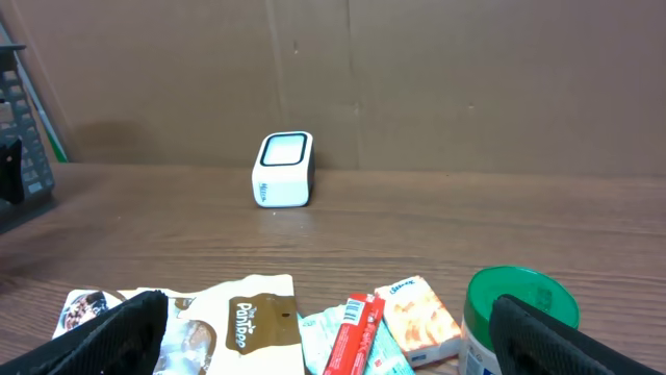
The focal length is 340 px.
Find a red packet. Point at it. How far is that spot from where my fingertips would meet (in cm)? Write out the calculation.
Where the fingertips would meet: pixel (329, 310), depth ≈ 9.5 cm
Red packet: pixel (364, 308), depth ≈ 29.4 cm
Forward = object depth - fingertip depth = 29.4 - 9.5 = 19.9 cm
Right of the fingertips ≈ 3.0 cm
Down from the fingertips ≈ 7.2 cm
Distance = sqrt(forward^2 + right^2 + down^2) = sqrt(19.9^2 + 3.0^2 + 7.2^2) = 21.4 cm
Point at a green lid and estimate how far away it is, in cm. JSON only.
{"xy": [518, 281], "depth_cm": 23.1}
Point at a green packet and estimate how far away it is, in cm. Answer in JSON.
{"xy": [317, 326], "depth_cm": 29.5}
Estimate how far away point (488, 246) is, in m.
0.40
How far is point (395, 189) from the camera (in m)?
0.56
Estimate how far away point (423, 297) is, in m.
0.31
